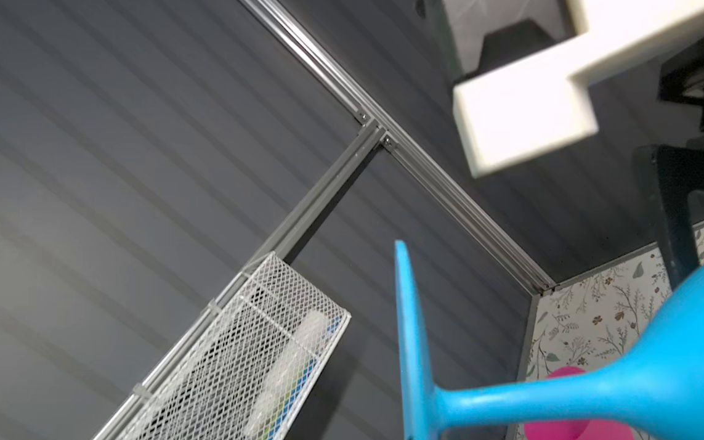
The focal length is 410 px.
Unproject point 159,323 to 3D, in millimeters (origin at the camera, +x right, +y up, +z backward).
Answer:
(-199, -104, -494)

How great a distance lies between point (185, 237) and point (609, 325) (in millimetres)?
604

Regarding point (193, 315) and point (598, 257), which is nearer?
point (193, 315)

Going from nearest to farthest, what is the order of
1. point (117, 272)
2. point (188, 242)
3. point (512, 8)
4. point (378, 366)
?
point (512, 8), point (117, 272), point (188, 242), point (378, 366)

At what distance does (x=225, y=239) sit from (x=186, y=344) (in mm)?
136

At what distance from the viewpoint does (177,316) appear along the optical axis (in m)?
0.505

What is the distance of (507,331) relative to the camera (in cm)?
75.4

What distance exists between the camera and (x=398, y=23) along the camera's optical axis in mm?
660

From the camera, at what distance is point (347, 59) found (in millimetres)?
749

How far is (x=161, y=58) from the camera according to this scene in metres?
0.633

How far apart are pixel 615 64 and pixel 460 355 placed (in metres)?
0.653

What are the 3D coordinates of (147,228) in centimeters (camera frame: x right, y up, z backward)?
(-22.5, -0.9, -52.9)

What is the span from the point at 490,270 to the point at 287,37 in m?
0.552

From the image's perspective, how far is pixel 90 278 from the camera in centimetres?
48.3

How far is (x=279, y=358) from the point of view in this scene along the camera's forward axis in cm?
44.4

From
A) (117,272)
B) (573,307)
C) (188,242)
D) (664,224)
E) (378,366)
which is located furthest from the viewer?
(573,307)

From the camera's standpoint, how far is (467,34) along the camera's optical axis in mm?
89

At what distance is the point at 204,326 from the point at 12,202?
0.212 m

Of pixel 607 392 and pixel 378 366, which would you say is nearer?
pixel 607 392

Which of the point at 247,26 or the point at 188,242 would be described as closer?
the point at 188,242

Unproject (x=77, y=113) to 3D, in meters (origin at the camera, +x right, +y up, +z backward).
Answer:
(-0.305, 0.114, -0.547)

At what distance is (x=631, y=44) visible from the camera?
7.8 cm

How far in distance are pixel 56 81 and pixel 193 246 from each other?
9.06 inches
